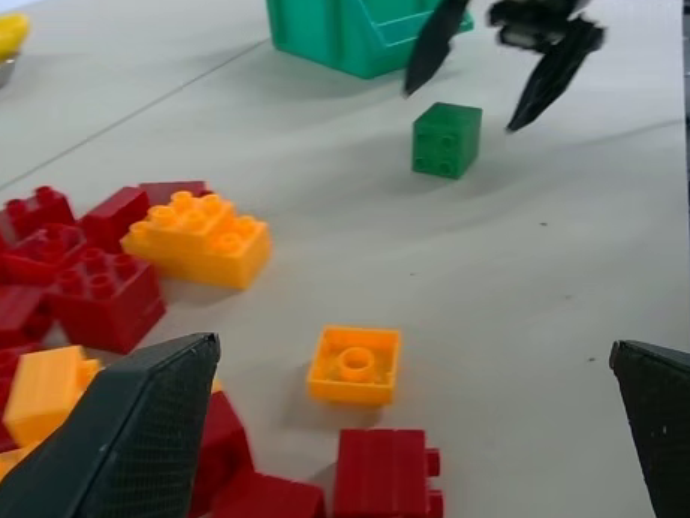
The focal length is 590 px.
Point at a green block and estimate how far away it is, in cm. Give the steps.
Position in the image: (449, 128)
Edges: (414, 138), (478, 142)
Size in pixels = sqrt((478 - 414)^2 + (142 - 138)^2) = 64 px
Physical size: about 4.1 cm
Depth = focal length * physical size / size in pixels = 590 * 4.1 / 64 = 37.8 cm
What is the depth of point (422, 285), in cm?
27.1
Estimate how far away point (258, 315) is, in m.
0.26
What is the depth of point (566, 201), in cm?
33.2
